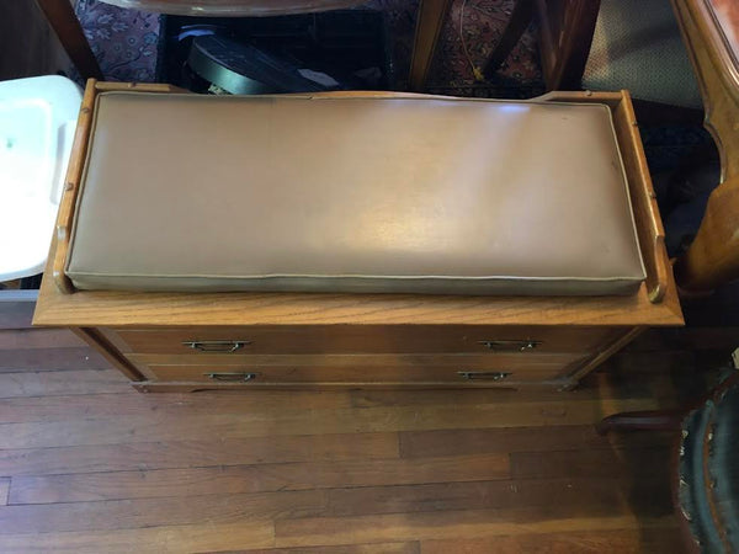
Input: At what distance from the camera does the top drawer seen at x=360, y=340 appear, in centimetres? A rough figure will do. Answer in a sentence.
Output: From the viewpoint of this photo, the top drawer seen at x=360, y=340 is 166 centimetres away.
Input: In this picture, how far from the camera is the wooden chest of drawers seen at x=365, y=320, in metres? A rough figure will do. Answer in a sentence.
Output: The range from the camera to the wooden chest of drawers seen at x=365, y=320 is 1.51 metres.
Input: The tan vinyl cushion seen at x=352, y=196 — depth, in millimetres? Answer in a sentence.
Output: From the viewpoint of this photo, the tan vinyl cushion seen at x=352, y=196 is 1528 millimetres away.
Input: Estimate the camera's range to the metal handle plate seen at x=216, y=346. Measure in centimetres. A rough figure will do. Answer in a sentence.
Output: Along the camera's viewing axis, the metal handle plate seen at x=216, y=346 is 166 centimetres out.
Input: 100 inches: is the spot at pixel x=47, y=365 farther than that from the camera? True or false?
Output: false
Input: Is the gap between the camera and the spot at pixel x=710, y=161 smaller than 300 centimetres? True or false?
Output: true
